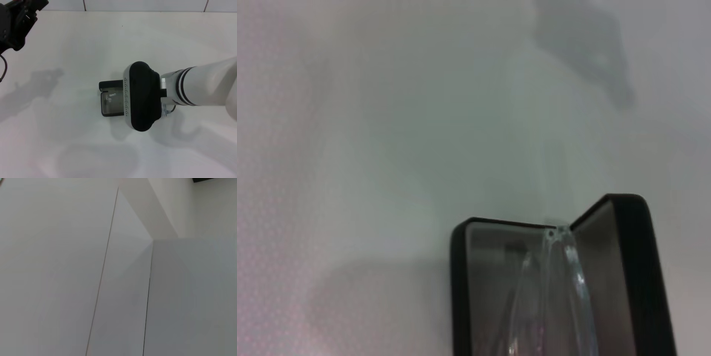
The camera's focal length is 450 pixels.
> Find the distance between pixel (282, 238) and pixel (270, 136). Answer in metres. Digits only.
0.046
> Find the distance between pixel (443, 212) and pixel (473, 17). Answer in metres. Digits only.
0.133
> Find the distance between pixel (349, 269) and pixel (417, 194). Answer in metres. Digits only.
0.049
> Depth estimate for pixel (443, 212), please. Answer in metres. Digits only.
0.227
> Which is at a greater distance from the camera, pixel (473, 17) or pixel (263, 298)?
pixel (473, 17)
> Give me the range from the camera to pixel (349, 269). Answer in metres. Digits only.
0.196
